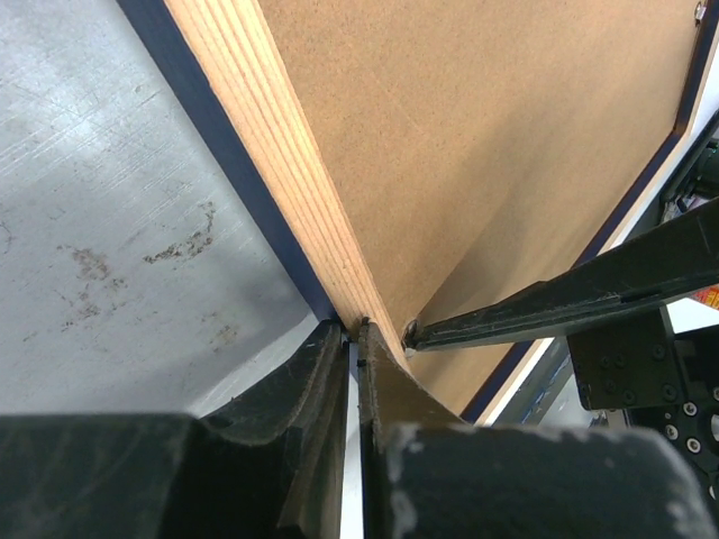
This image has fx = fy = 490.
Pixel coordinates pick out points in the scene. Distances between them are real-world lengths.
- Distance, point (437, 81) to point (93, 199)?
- ~101 millimeters
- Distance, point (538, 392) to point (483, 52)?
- ~361 millimeters
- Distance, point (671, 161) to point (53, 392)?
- ~434 millimeters
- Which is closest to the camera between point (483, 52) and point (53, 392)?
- point (53, 392)
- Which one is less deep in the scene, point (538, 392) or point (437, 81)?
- point (437, 81)
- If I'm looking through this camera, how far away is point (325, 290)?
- ~138 millimeters
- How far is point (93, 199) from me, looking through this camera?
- ~94 millimeters
